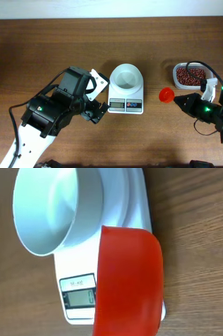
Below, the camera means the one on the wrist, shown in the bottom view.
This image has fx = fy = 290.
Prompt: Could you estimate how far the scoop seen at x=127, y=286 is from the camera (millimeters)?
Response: Approx. 96 mm

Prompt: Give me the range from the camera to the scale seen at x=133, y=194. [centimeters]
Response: Approx. 29.5 cm

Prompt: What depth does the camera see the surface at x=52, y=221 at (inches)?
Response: Approx. 14.0 in

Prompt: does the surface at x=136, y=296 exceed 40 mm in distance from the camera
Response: Yes

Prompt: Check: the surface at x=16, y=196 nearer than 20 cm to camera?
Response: No

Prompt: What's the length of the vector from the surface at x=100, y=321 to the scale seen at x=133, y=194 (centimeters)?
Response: Approx. 21.8 cm

